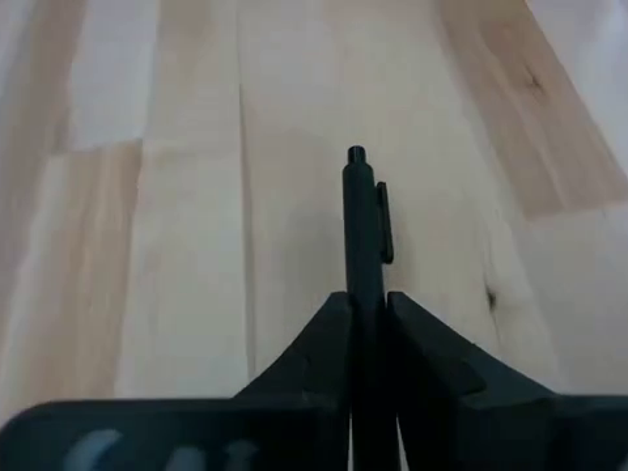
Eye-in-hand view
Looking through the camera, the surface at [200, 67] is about 20.5 centimeters away.
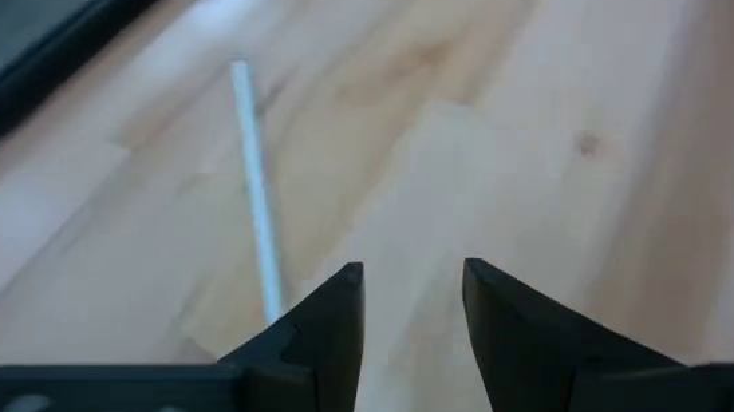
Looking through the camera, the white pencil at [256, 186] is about 20.7 centimeters away.
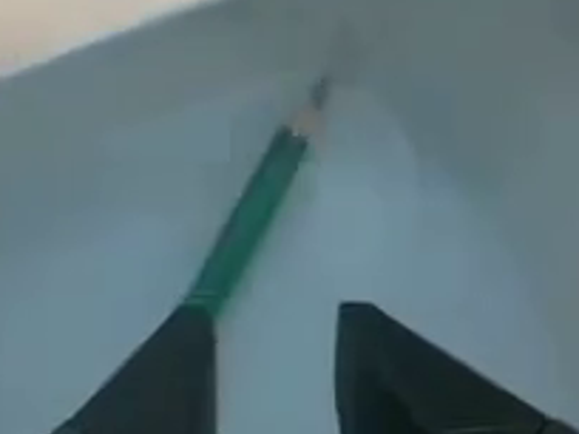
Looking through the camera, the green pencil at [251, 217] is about 18.7 centimeters away.
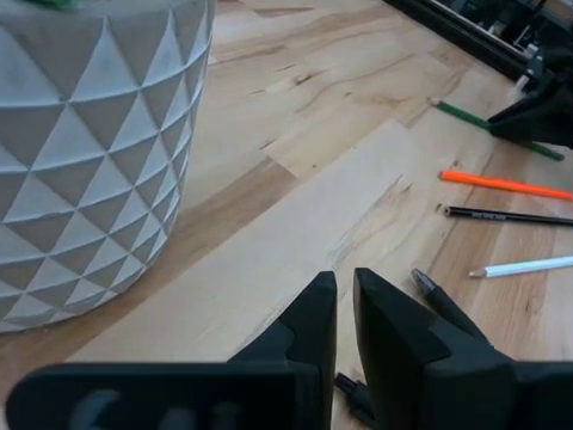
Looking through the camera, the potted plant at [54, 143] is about 9.1 centimeters away.
